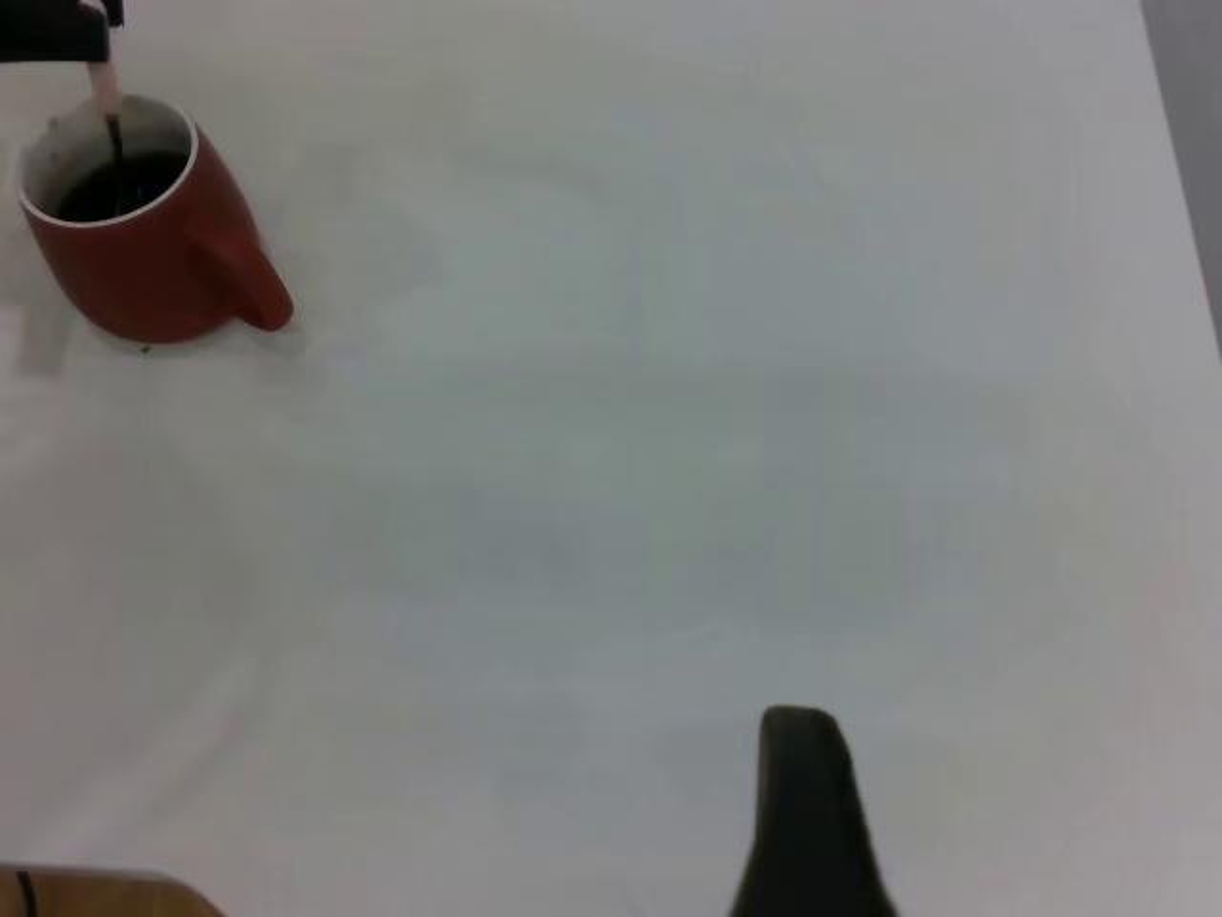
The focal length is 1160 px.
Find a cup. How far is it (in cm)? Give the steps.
Pixel: (134, 256)
Endpoints: (56, 278), (239, 187)
Size in the image = √((239 − 56)² + (278 − 187)²) = 204 px
True size ≈ 9.5 cm
Distance from the camera = focal length × true size / size in the image = 1160 × 9.5 / 204 = 54.0 cm
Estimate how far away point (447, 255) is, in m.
0.603
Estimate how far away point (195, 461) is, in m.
0.545
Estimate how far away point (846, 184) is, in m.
0.625
